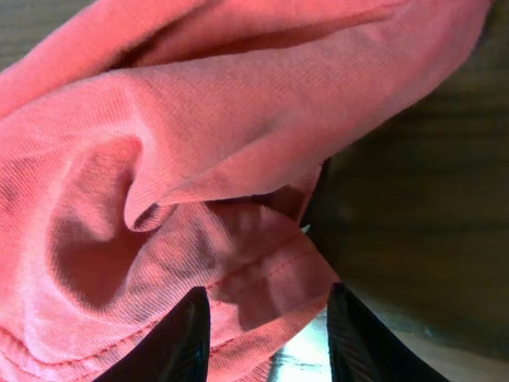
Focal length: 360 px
Query: lateral offset of the garment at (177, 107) from the gripper fingers? Report lengths in inches. Return JSON. Use signs: + is right.
Result: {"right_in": -0.8}
Query: how far forward along the tool axis is the garment relative to the finger tips
Report lengths in inches. Return JSON.
Result: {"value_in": 0.4}
Query: In the gripper frame, how far must I translate up or down so I'm aligned with the garment? Report lengths in inches. Return JSON. Count down as positive.
Result: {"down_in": -2.1}
